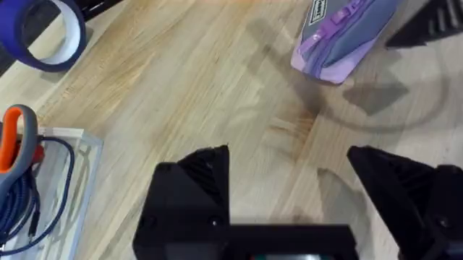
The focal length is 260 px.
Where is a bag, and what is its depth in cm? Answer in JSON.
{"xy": [344, 24], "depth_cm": 26.2}
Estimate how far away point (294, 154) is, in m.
0.30
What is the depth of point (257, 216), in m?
0.28
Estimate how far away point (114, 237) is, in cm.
27.8
